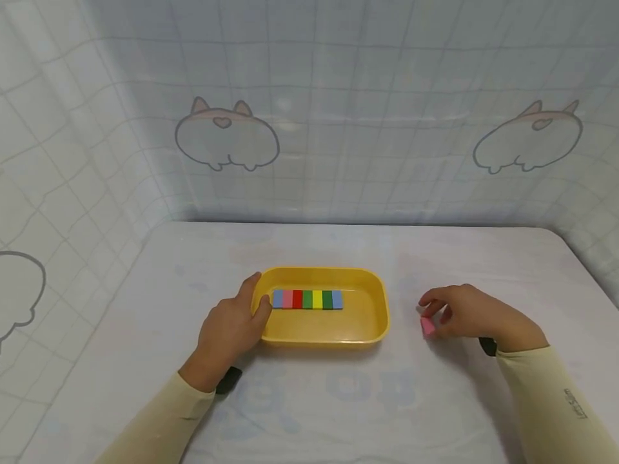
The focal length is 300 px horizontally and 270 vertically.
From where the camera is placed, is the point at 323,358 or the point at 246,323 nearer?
the point at 246,323

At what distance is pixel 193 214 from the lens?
2.607 feet

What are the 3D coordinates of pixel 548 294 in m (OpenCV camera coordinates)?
(0.493, 0.144, 0.621)

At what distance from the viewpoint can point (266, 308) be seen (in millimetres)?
502

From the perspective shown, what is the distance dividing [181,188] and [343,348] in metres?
0.54

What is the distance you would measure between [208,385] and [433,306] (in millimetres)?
401

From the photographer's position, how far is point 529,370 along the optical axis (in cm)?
38.9

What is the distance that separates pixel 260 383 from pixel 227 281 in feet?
0.80

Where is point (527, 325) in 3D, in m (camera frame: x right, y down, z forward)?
(0.308, 0.146, 0.424)

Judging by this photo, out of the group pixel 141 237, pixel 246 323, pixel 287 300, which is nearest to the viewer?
pixel 246 323

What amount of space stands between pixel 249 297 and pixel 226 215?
345 mm

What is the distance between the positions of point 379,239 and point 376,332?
265 millimetres

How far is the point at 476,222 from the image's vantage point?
0.77 meters

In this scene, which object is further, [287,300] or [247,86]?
[287,300]

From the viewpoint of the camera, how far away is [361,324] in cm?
55.8

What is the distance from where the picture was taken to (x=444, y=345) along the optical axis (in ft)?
1.77

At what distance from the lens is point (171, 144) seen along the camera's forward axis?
2.007 feet

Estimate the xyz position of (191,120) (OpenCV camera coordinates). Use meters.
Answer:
(-0.224, -0.234, 0.566)

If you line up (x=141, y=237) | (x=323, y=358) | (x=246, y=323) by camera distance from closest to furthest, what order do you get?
(x=246, y=323), (x=323, y=358), (x=141, y=237)

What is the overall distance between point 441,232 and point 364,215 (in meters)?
0.19

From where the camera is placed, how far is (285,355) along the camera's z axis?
523 millimetres

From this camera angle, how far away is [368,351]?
1.729ft

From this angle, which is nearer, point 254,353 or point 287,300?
point 254,353
